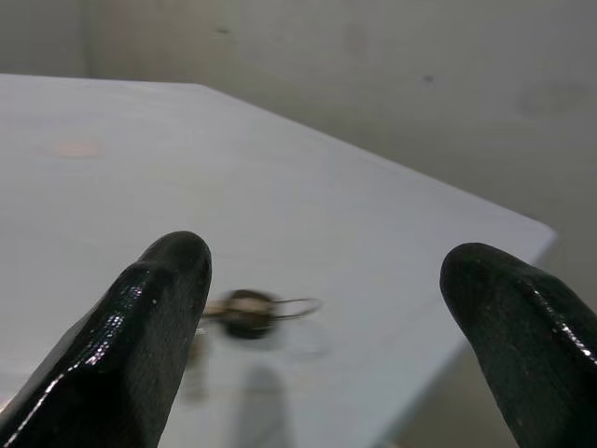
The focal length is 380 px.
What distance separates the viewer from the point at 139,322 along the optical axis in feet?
0.204

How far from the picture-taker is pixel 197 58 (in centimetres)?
89.0

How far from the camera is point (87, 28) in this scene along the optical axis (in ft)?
3.259

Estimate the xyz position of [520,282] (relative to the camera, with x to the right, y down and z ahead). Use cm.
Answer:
(4.3, 1.1, 7.3)

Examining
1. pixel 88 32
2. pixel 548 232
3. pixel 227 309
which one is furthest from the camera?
pixel 88 32

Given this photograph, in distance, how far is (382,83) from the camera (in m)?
0.816

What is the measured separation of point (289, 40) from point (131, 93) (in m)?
0.387

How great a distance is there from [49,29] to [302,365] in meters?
1.222

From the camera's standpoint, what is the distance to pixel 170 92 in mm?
940

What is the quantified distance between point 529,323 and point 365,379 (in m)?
0.160

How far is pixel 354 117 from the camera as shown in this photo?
0.840 meters

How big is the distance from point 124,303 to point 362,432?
0.159 meters

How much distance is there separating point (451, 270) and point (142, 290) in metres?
0.074

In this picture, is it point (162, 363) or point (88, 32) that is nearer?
point (162, 363)

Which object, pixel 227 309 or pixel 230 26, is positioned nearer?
pixel 227 309

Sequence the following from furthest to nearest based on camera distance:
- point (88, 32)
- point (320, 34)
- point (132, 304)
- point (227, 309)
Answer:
point (88, 32) → point (320, 34) → point (227, 309) → point (132, 304)

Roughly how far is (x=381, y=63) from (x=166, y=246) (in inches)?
32.79

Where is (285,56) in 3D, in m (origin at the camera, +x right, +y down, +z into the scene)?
(-0.034, -0.381, 0.844)

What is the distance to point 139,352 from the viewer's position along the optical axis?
0.061 metres

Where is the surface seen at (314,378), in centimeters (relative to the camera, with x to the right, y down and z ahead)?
(0.8, 8.4, 20.8)

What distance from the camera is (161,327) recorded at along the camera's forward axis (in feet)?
0.225

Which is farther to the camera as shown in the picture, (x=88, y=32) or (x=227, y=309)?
(x=88, y=32)

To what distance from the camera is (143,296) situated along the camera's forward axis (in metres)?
0.066
